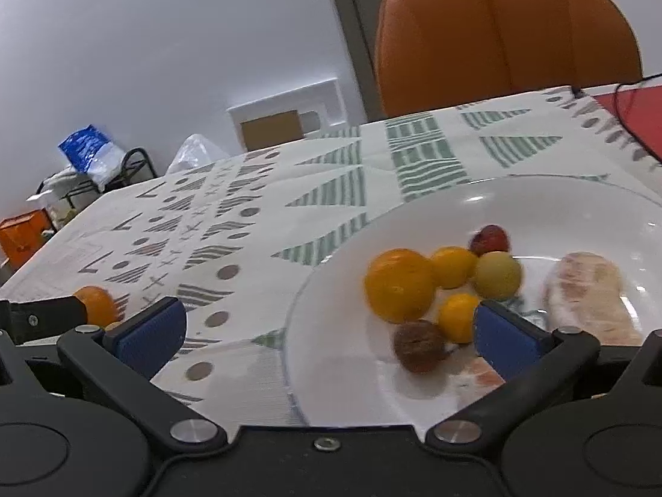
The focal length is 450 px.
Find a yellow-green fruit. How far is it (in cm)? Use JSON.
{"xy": [498, 276], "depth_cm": 20.9}
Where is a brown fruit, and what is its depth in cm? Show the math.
Location: (420, 345)
Opposite edges: (393, 351), (446, 343)
Span in pixels = sqrt((446 - 393)^2 + (351 - 343)^2) = 54 px
True span: about 2.4 cm
Depth = focal length * true span / span in pixels = 450 * 2.4 / 54 = 20.0 cm
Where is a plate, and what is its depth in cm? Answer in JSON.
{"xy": [585, 200], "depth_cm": 22.4}
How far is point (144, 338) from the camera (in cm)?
10.4
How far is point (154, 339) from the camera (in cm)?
10.8
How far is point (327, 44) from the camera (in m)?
1.62
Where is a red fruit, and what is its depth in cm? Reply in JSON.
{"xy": [490, 240], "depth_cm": 23.4}
